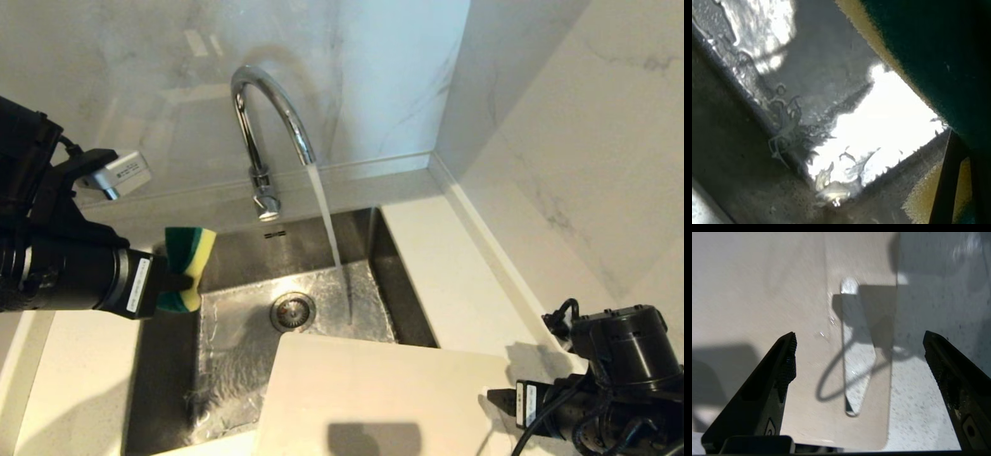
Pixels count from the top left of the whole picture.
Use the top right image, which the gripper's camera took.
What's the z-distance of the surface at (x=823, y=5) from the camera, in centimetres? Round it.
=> about 54 centimetres
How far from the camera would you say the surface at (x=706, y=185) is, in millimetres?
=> about 377 millimetres
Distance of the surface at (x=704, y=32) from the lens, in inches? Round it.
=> about 21 inches
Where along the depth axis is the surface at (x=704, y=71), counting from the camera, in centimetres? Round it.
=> about 52 centimetres
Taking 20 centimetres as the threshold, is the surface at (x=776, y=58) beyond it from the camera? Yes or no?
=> yes
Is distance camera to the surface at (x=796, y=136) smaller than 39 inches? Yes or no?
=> yes
